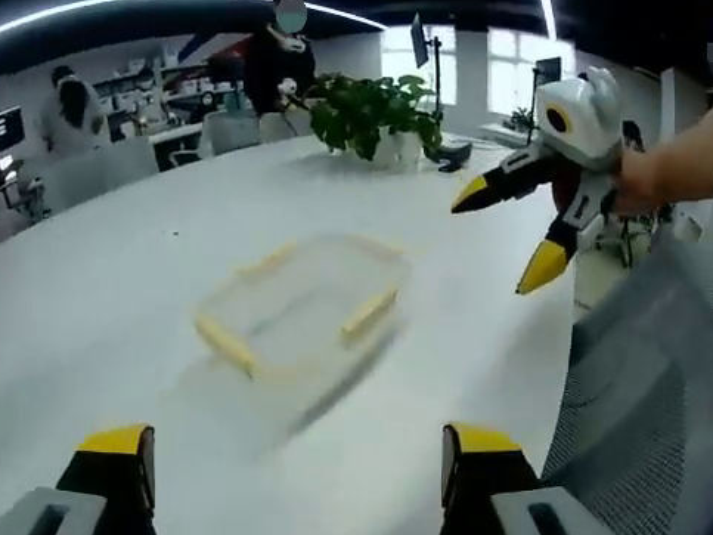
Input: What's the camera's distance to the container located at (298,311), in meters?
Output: 0.324 meters
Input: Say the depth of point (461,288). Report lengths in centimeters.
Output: 37.2 centimeters
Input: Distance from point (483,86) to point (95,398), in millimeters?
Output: 5818 millimeters
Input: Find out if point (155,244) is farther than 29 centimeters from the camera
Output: yes
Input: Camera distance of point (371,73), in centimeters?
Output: 511.8 centimeters
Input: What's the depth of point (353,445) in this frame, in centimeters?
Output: 19.9 centimeters
